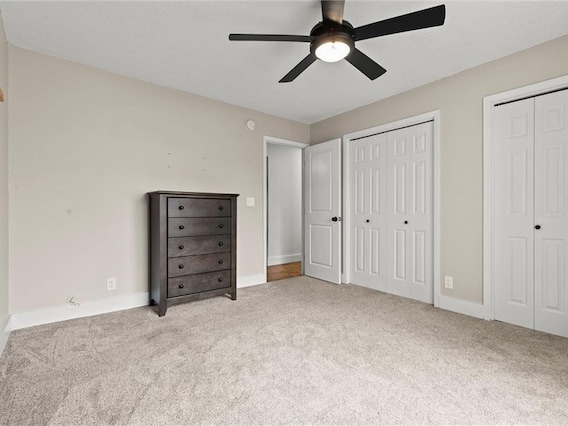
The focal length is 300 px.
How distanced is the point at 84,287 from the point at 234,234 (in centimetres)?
149

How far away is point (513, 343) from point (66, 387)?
296cm

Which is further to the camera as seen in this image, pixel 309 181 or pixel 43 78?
pixel 309 181

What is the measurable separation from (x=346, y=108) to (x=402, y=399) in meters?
3.43

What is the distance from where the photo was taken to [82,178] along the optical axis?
292 cm

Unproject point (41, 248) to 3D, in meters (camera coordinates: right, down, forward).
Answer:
(-2.10, 0.31, 2.71)

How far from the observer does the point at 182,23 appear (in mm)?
2258

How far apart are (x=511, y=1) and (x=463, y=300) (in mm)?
2464

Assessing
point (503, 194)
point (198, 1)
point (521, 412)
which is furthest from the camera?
point (503, 194)

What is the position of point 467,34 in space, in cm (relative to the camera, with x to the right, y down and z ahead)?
(143, -139, 230)

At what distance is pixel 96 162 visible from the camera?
300 cm

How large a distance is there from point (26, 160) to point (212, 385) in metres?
2.47

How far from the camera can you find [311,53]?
6.95ft

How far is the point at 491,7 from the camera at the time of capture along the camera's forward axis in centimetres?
198

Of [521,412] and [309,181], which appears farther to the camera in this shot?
[309,181]

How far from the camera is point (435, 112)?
10.2 feet

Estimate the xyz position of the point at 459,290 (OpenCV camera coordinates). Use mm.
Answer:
(1748, 773, 2941)

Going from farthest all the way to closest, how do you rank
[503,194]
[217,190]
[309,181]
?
[309,181] → [217,190] → [503,194]

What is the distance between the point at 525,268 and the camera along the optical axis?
8.31 feet

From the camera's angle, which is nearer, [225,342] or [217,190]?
[225,342]

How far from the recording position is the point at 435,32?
2.29 meters

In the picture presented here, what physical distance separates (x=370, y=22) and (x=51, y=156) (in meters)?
2.90

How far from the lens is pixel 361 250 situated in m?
4.01
